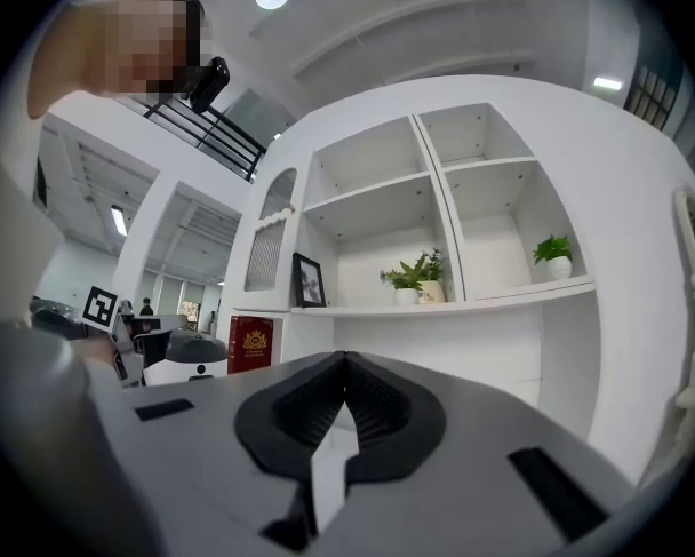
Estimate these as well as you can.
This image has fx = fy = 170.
(1) Tell me the distance between the spot at pixel (x=260, y=244) and the spot at pixel (x=293, y=312). (Unit: meters) A rough figure will do. Number only.
Solution: 0.31
(2) Where along the depth axis is the spot at pixel (x=189, y=221), counting from the camera (meters)? A rough figure will do. Number only.
Solution: 1.87
(3) Which would the camera see as farther away: the spot at pixel (x=293, y=312) or the spot at pixel (x=191, y=301)?
Solution: spot at pixel (x=191, y=301)
